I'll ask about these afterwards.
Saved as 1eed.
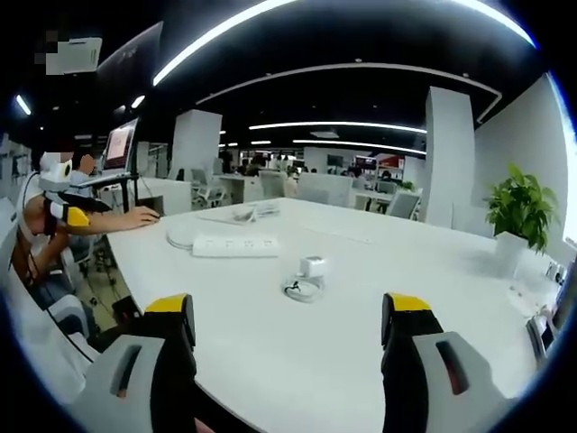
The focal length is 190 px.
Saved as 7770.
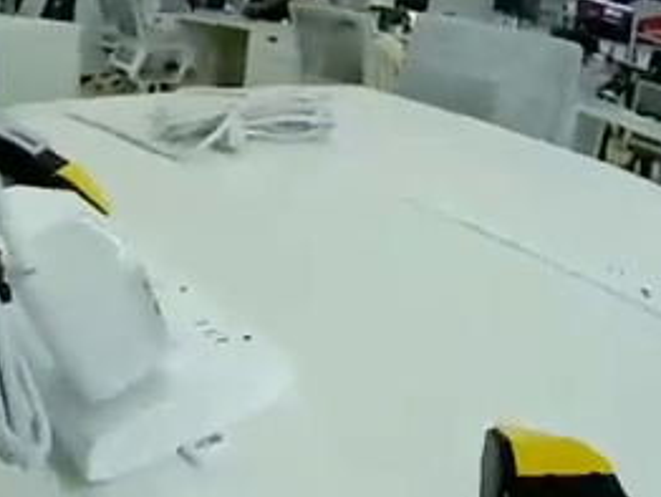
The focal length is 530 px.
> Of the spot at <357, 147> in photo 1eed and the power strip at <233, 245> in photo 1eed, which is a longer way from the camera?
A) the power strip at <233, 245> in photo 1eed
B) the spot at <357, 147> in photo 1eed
B) the spot at <357, 147> in photo 1eed
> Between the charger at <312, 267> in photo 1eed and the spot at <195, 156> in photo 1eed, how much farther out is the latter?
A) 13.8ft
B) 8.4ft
A) 13.8ft
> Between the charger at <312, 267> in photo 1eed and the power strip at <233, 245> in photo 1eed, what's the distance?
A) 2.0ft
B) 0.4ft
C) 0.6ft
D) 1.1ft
C) 0.6ft
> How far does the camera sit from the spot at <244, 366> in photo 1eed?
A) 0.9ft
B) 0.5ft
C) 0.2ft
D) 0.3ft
B) 0.5ft
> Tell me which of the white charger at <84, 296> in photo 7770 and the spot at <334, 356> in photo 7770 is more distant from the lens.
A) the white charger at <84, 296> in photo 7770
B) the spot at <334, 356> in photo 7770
B) the spot at <334, 356> in photo 7770
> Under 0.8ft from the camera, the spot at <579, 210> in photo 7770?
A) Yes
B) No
B) No
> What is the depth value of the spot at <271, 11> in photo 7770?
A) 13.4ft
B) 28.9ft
A) 13.4ft
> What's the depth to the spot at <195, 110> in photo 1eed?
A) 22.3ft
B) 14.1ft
B) 14.1ft
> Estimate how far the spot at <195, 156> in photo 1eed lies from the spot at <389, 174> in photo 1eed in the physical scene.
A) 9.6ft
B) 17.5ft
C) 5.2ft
B) 17.5ft
